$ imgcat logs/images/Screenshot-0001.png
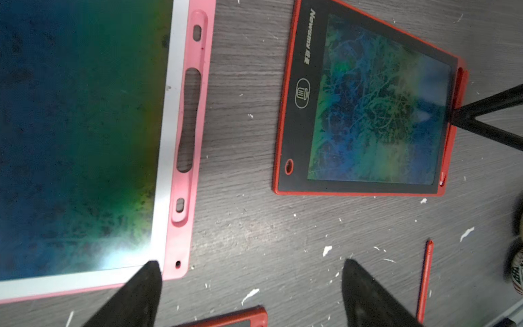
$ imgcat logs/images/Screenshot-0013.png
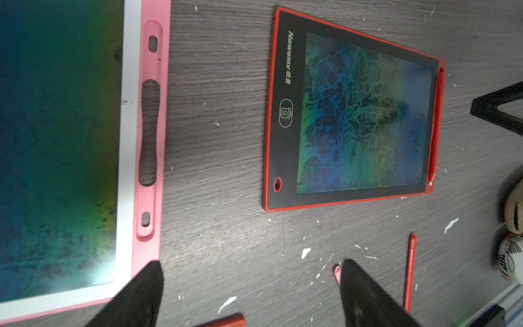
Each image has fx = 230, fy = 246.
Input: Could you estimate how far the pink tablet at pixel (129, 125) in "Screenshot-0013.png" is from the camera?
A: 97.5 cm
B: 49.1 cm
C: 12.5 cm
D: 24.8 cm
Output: C: 12.5 cm
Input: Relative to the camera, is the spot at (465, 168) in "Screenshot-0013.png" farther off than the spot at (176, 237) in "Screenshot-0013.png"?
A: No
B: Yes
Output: B: Yes
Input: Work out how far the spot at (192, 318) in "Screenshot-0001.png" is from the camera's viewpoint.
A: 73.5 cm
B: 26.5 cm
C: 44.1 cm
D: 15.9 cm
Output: D: 15.9 cm
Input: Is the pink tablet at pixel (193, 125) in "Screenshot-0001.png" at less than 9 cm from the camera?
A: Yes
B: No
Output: B: No
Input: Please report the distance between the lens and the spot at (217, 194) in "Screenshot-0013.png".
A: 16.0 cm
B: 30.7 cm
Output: A: 16.0 cm
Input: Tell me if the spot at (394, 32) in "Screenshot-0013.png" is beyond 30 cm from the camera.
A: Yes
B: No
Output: B: No
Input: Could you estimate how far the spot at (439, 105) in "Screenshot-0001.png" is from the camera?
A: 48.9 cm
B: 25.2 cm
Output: B: 25.2 cm
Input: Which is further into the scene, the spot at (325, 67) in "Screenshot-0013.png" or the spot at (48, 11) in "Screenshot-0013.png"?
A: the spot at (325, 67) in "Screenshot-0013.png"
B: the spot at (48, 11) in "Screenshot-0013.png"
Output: A: the spot at (325, 67) in "Screenshot-0013.png"
